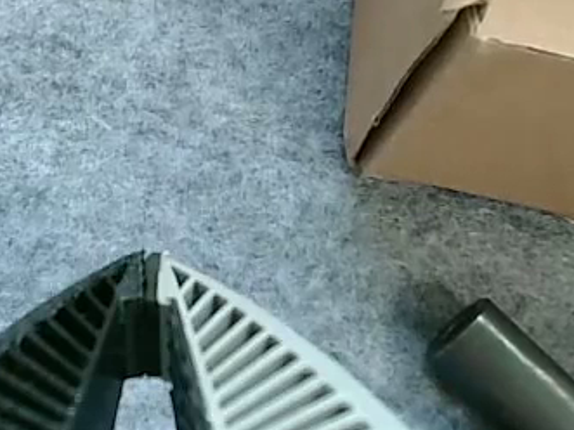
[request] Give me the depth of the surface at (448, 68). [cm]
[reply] It's 13.2 cm away.
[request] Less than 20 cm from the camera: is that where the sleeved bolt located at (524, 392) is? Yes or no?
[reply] yes
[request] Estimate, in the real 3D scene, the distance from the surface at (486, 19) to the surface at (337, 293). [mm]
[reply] Close to 70 mm.
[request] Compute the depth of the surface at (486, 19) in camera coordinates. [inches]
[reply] It's roughly 4.9 in from the lens.
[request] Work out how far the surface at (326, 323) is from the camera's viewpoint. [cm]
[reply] Approximately 16.9 cm.
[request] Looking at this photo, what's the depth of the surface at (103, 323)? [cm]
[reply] I'd estimate 11.4 cm.
